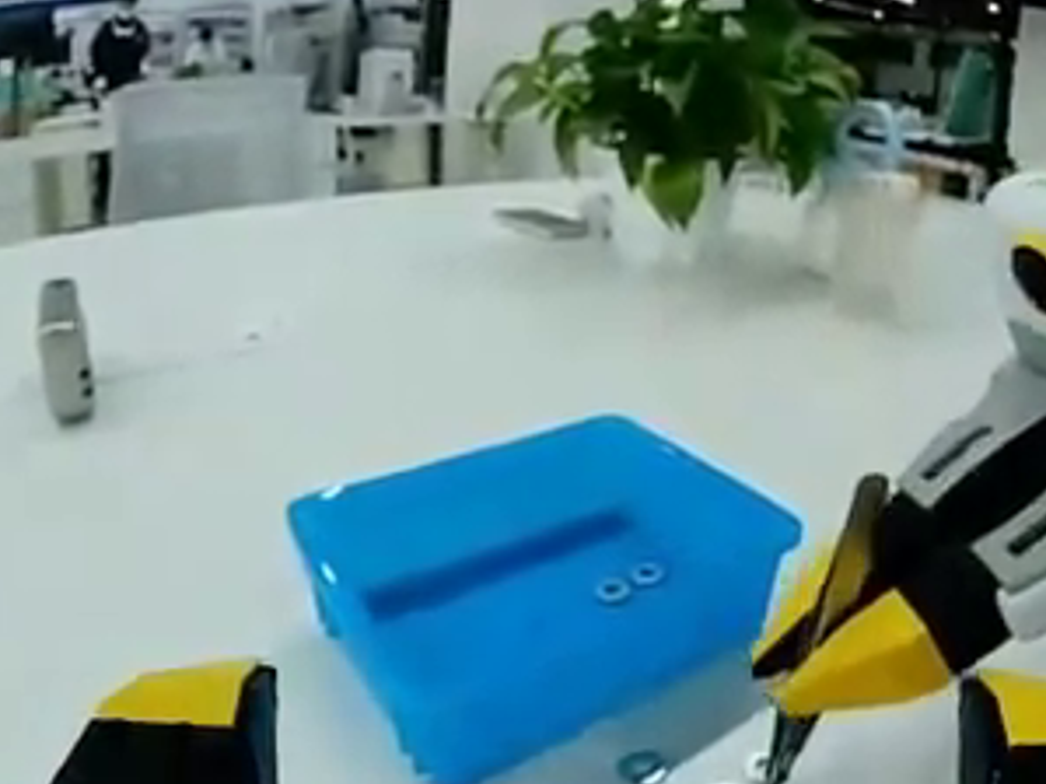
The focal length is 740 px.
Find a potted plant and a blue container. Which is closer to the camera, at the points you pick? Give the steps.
Potted plant: at (704, 82), depth ≈ 68.3 cm
Blue container: at (463, 572), depth ≈ 30.3 cm
Comparison: 30.3 < 68.3
Closer to the camera: blue container
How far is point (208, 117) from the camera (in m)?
1.39
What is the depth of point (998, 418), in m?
0.21
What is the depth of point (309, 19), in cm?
446.2
